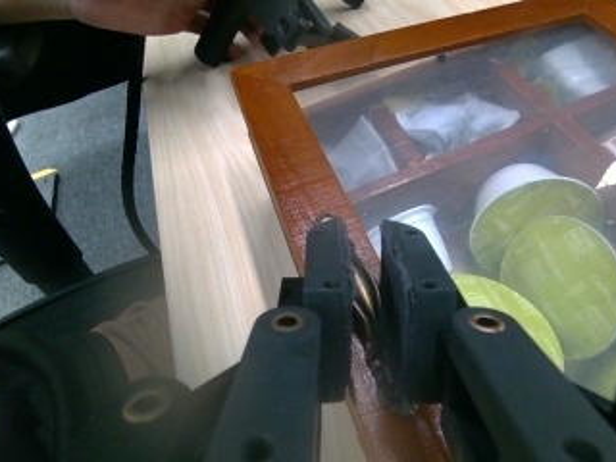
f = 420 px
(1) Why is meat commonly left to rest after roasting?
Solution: Resting allows the juices to redistribute, so that less liquid is lost when the meat is carved.
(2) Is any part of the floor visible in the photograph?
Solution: Yes, a section of grey floor is visible on the left side.
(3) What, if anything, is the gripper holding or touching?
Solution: The gripper's jaws are at a small metal fitting on the wooden frame of a box with a transparent lid.
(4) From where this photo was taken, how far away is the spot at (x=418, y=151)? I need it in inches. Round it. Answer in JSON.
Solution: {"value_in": 7}
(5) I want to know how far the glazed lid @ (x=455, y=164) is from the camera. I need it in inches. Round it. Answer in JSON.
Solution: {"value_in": 7}
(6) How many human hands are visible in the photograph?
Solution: One human hand is visible, near the top of the photograph.
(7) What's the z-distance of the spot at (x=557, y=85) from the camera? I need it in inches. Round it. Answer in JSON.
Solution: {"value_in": 8}
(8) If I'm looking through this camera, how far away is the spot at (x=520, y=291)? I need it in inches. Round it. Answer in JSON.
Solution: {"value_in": 6}
